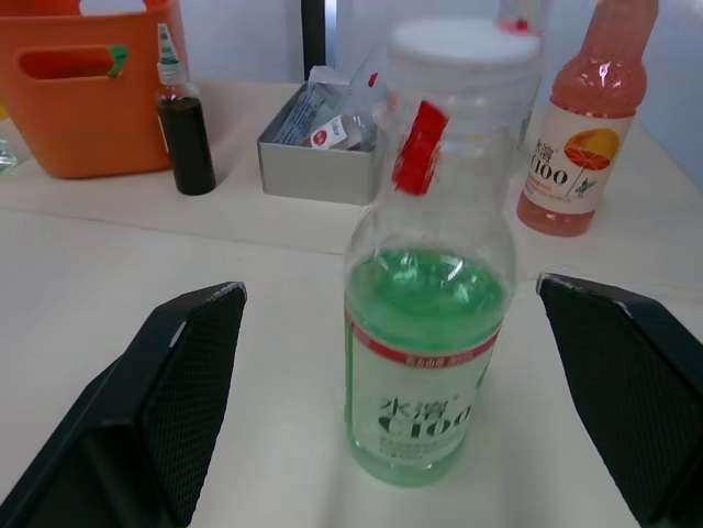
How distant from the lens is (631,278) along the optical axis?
32.4 cm

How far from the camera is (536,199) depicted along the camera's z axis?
36.0 centimetres

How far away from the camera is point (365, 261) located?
151 millimetres

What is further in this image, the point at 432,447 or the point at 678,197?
the point at 678,197

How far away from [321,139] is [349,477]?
0.916 ft

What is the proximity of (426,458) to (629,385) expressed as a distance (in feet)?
0.462

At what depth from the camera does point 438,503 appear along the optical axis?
0.201 metres

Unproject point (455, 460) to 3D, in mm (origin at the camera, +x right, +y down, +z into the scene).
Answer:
(50, 98, 208)

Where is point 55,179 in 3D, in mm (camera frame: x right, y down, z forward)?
(-296, -78, 428)

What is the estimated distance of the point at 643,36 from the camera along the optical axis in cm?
29.0

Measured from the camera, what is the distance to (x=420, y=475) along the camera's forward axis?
0.201 m

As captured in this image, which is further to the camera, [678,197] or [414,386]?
[678,197]

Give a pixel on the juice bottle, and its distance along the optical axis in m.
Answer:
[431,298], 0.137 m

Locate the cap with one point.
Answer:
[464,45]

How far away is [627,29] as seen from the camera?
0.291 meters

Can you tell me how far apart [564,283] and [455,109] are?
4.4cm

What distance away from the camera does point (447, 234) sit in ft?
0.433

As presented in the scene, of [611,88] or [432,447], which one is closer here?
[432,447]

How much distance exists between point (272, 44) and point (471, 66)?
2.625ft
